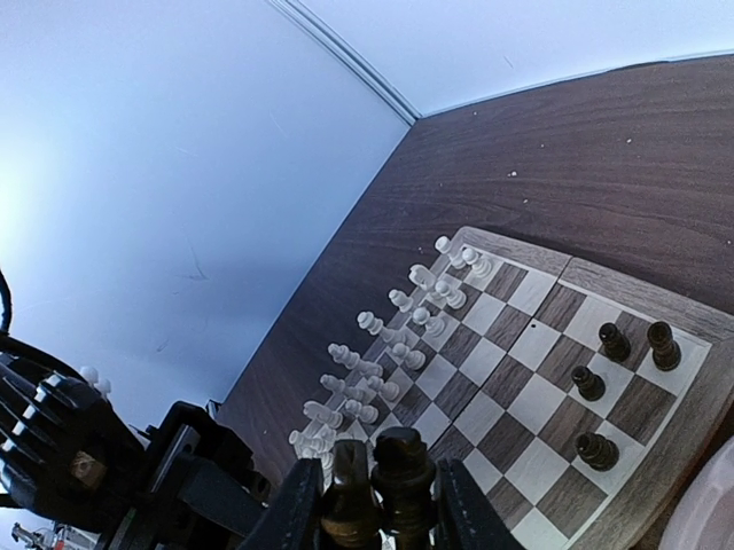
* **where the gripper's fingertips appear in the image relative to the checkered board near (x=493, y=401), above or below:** below
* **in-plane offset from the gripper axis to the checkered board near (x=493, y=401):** 8 cm right, 9 cm down
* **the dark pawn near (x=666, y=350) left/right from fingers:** 15 cm right
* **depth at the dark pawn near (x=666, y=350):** 15 cm
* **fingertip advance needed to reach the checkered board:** 12 cm
